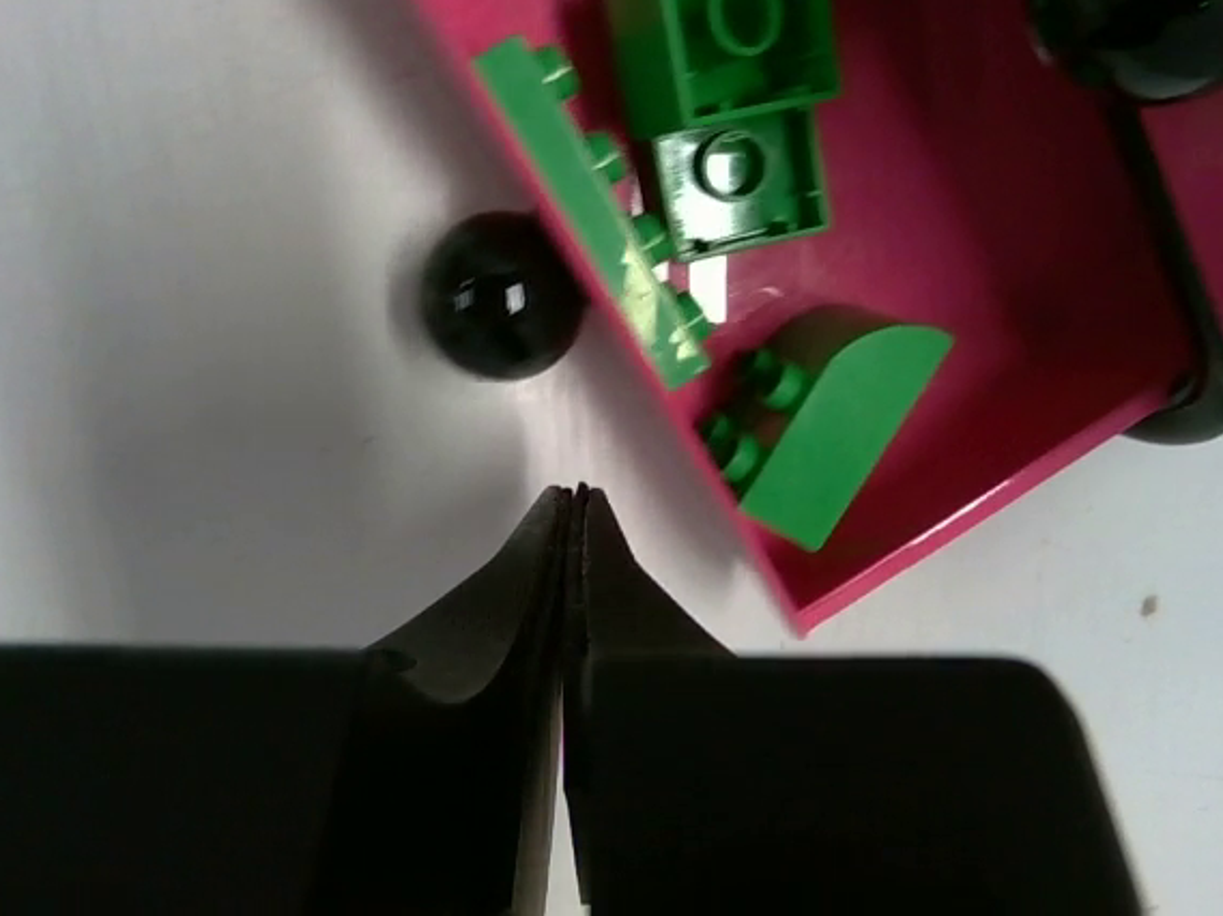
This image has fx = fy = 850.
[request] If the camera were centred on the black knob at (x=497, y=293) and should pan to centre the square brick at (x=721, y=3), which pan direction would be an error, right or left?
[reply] Left.
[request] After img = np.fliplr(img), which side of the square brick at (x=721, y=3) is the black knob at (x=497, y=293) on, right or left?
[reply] Right.
